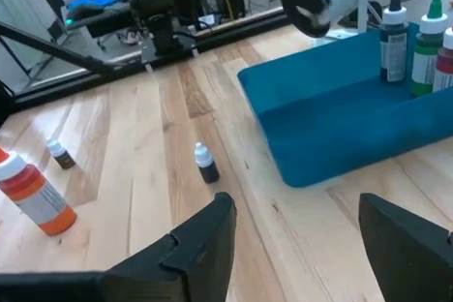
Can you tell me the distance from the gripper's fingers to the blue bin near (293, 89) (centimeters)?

About 35.7 cm.

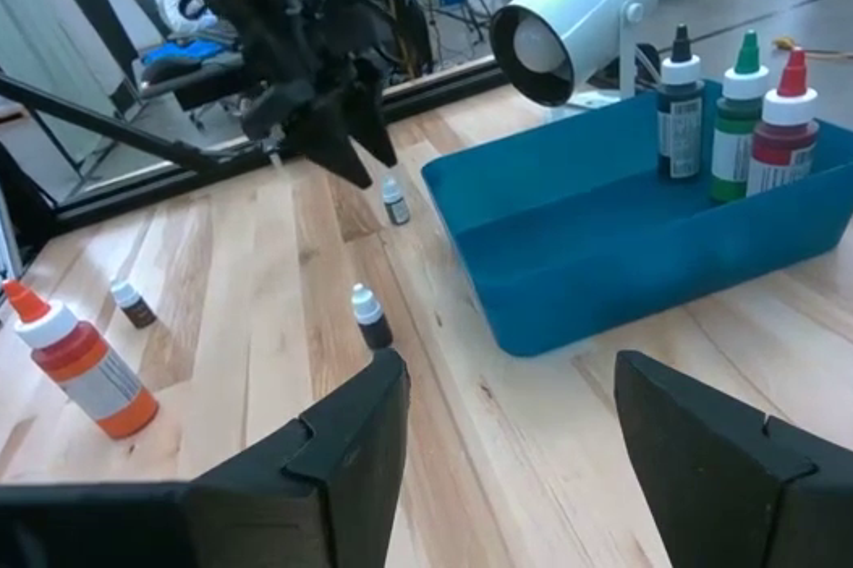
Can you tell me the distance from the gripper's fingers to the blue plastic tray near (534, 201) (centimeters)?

About 36.4 cm.

